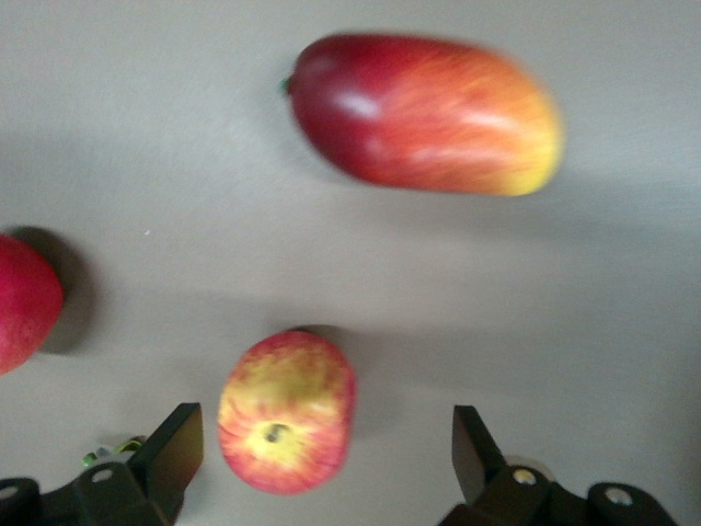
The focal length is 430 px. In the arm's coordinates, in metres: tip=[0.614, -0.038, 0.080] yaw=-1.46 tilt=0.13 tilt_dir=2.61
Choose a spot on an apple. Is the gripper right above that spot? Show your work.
Apple: pixel (287, 411)
Spot straight below the gripper: (339, 381)
Error right in the picture ≈ -0.022 m
Error up in the picture ≈ -0.008 m
Picture right, in the arm's axes = (cos(yaw), sin(yaw)) = (cos(-1.46), sin(-1.46)) = (0.111, -0.994)
Picture up, in the arm's axes = (-sin(yaw), cos(yaw)) = (0.994, 0.111)
Move = error right * picture right + error up * picture up = -0.022 * (0.111, -0.994) + (-0.008) * (0.994, 0.111) = (-0.010, 0.021) m
Goal = tip + move = (0.614, -0.038) + (-0.010, 0.021) = (0.604, -0.017) m
Length of the move = sqrt((-0.010)^2 + 0.021^2) = 0.023 m
Lined up (within 0.02 m)? 0.023 >= 0.02, so no
